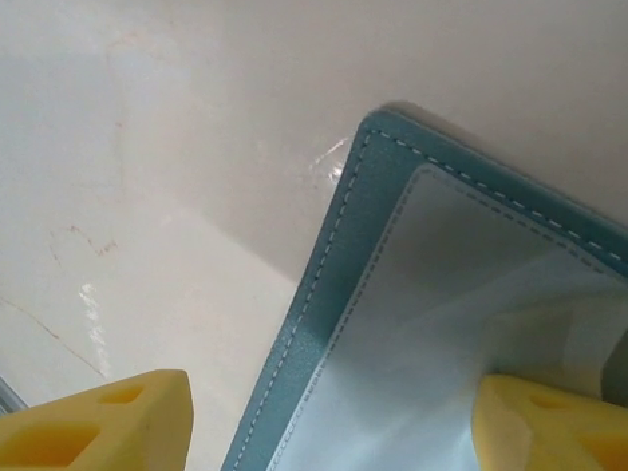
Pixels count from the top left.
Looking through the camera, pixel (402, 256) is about 10 cm away.
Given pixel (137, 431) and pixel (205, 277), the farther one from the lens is pixel (205, 277).
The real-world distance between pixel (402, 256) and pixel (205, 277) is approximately 6 cm.
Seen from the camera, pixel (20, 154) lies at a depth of 16 cm.
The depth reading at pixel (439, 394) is 10 cm.
